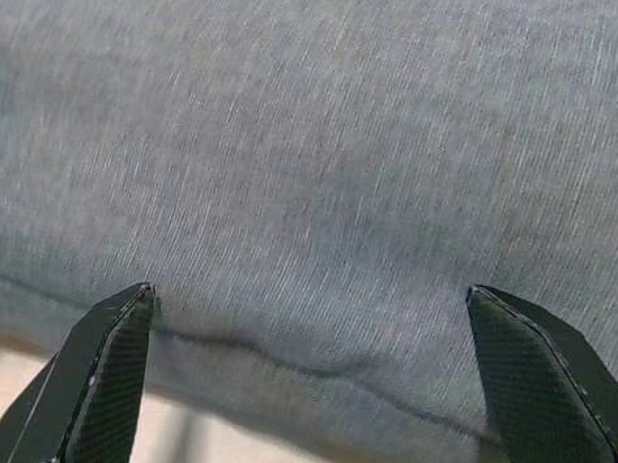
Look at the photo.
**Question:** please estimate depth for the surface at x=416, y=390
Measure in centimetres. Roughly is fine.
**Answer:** about 11cm

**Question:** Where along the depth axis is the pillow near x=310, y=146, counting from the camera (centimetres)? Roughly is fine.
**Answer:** about 11cm

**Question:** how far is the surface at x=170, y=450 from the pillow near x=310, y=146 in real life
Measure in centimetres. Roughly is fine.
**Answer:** about 11cm

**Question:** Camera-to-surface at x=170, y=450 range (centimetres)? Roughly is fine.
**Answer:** about 16cm

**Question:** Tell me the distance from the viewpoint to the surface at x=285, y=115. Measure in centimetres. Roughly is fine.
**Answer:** about 11cm

